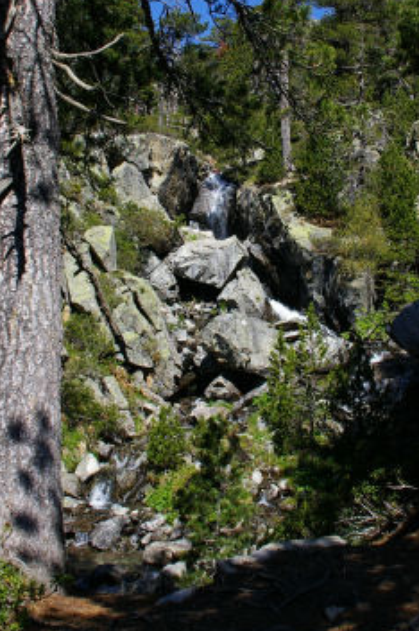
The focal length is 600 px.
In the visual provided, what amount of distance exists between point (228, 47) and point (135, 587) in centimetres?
492

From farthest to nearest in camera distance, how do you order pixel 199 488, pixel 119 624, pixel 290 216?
pixel 290 216 > pixel 199 488 > pixel 119 624

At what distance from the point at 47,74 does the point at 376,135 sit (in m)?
20.7

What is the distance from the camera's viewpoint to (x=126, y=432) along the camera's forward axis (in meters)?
13.8

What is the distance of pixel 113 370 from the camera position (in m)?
15.1

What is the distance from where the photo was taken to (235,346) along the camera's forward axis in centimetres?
1581

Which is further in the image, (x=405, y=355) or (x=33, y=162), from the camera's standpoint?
(x=405, y=355)

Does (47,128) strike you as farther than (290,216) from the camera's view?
No

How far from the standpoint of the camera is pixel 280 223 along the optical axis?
20.5 m

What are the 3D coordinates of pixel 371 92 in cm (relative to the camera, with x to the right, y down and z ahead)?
(865, -1187, 3027)

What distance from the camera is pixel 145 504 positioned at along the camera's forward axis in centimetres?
1118

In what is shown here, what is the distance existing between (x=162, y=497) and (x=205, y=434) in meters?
4.41

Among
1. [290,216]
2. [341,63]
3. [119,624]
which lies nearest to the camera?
[119,624]

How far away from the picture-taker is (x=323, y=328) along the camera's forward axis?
17.8 m

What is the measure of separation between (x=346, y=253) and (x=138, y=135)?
12.7 meters

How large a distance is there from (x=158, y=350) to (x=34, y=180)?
12.1m

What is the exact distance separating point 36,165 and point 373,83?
31117mm

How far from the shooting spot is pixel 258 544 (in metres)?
6.87

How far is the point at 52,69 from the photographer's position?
4.24m

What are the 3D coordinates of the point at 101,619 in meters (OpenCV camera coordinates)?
(-0.63, 1.76, 3.90)

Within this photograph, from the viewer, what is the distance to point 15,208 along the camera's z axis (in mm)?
4043

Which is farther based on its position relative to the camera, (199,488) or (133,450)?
(133,450)

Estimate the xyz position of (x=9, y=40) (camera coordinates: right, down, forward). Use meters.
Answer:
(-1.41, -1.93, 4.10)
